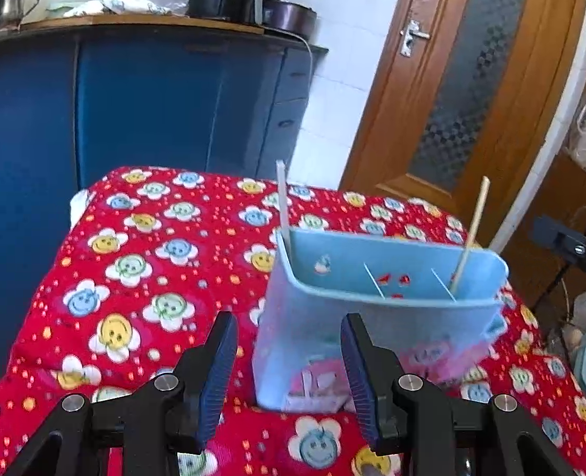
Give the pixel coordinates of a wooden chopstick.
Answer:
(472, 230)

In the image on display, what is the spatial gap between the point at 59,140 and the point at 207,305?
0.467 m

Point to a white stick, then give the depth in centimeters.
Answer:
(282, 199), 17.4 centimeters

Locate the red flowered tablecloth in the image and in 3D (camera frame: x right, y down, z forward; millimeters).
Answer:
[174, 277], at (-105, 35, 273)

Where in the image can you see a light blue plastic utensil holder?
(383, 293)

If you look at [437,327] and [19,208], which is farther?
[19,208]

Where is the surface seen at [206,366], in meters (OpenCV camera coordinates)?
(-0.024, 0.036, 0.084)

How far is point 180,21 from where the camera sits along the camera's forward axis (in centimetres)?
54.4

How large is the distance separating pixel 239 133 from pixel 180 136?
0.325 metres

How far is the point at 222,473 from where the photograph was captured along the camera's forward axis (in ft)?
0.500

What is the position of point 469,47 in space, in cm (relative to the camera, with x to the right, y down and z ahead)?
(78.4, -84.8, 109.8)

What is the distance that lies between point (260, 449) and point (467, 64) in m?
1.554

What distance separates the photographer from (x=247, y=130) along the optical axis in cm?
111.8

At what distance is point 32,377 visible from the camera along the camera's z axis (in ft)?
0.502

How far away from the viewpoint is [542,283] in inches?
39.00

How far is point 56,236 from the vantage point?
1.761ft

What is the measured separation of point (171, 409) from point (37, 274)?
0.673 metres

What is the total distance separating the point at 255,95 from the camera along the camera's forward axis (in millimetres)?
1054

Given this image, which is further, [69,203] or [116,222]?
[69,203]

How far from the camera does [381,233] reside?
423mm

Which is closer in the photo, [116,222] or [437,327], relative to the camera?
[437,327]
